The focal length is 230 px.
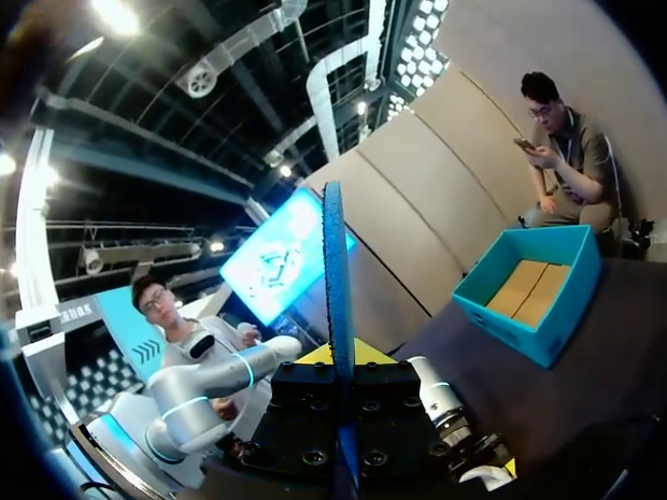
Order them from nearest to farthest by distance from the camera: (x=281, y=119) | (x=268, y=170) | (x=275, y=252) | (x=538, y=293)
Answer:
(x=538, y=293) → (x=275, y=252) → (x=281, y=119) → (x=268, y=170)

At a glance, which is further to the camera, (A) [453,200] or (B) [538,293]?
(A) [453,200]

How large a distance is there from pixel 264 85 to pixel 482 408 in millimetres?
5672

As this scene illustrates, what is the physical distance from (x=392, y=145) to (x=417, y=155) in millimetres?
280

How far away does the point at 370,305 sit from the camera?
1997 mm

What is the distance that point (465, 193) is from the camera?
2.024 meters

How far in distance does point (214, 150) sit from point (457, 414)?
232.81 inches

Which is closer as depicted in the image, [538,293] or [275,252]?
[538,293]

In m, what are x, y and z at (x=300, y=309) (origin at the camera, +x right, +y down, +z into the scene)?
(-0.343, 0.609, 2.275)

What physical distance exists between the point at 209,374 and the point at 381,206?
190.9cm

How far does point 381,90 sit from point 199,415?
7200mm

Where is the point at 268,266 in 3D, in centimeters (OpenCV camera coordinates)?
(-53.4, 13.0, 180.5)

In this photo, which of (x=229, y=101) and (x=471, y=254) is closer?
(x=471, y=254)

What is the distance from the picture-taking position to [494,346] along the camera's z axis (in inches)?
17.94

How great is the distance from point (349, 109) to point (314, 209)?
18.262 ft

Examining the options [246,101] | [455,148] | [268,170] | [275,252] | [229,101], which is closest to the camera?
[275,252]

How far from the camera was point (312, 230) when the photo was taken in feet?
5.945

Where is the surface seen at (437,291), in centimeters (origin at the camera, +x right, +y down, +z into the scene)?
(98.6, 39.7, 197.6)

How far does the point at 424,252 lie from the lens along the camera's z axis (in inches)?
79.80

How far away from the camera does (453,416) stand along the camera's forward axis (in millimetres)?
298

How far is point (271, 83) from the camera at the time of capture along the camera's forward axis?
12.940 ft

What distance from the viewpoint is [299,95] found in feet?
15.680

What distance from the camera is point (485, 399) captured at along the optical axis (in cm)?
34.4
